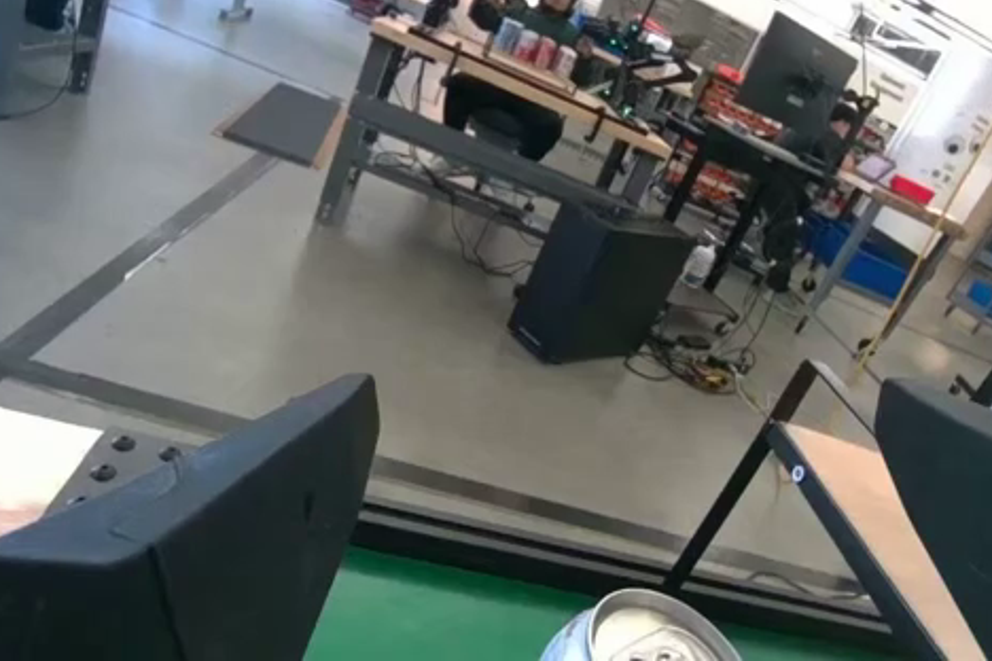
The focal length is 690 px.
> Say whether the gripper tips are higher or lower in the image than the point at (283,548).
higher
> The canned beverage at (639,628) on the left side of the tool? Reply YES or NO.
NO
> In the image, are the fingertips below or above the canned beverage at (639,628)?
above
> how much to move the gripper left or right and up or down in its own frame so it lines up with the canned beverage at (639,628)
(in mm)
10 to the right, 103 down
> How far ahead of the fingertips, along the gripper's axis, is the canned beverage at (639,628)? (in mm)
54
